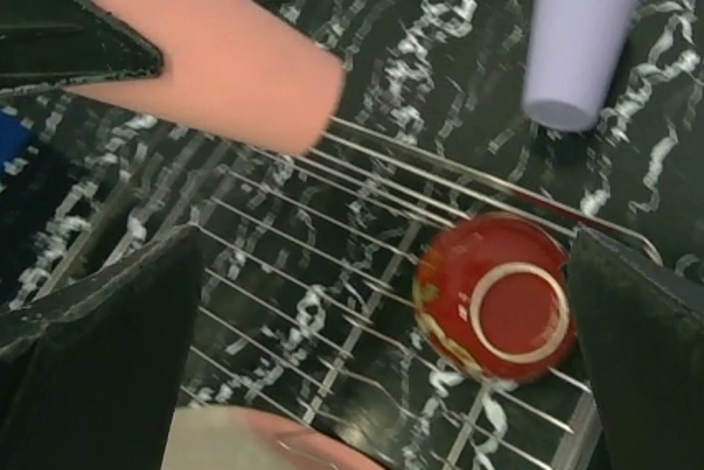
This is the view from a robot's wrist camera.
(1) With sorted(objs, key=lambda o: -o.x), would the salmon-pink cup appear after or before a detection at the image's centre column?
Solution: after
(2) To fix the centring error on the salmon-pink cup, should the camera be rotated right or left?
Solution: left
